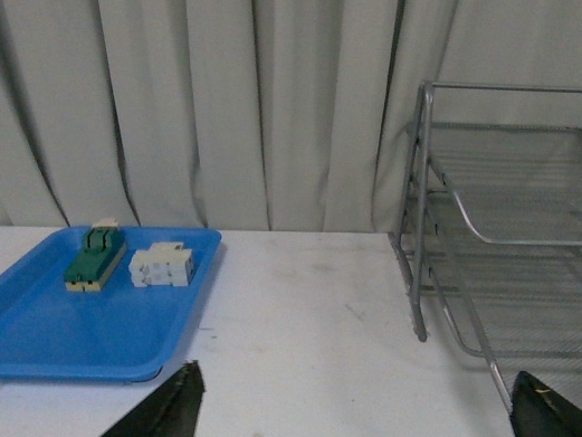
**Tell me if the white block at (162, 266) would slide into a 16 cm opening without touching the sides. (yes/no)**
yes

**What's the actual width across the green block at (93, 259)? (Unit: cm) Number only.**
5.4

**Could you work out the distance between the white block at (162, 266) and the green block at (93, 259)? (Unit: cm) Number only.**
10.2

